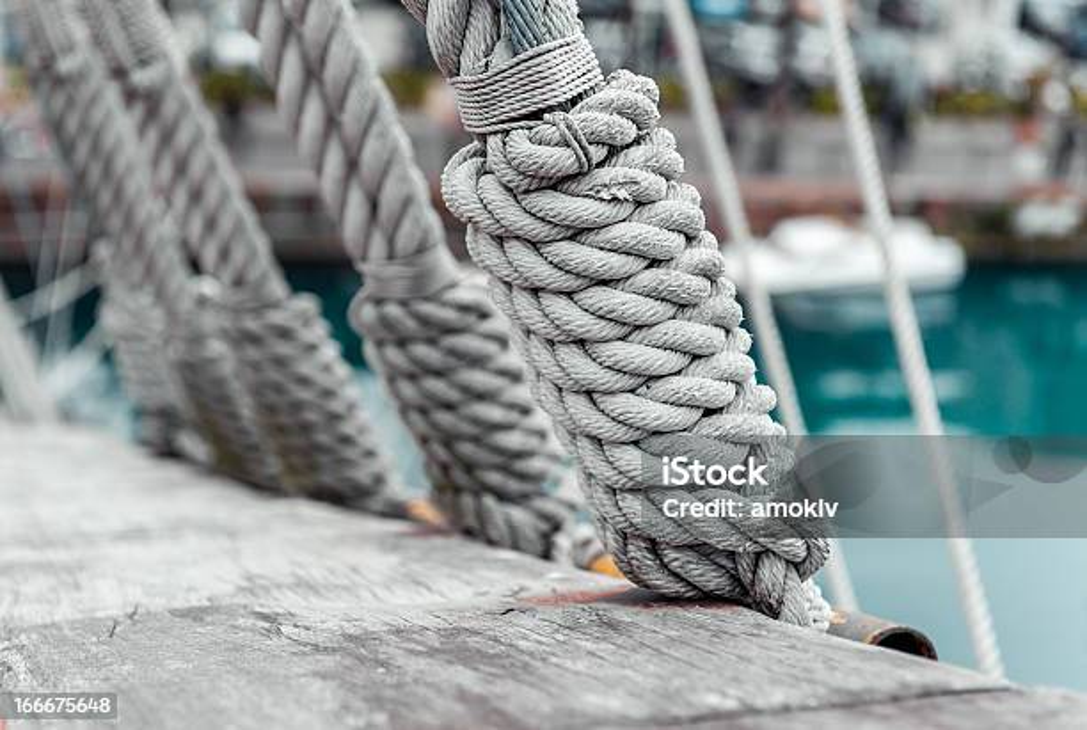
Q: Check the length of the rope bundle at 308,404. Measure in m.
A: Approx. 0.37 m.
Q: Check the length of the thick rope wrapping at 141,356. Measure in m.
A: Approx. 0.38 m.
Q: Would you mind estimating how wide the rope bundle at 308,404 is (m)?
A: Approx. 0.15 m.
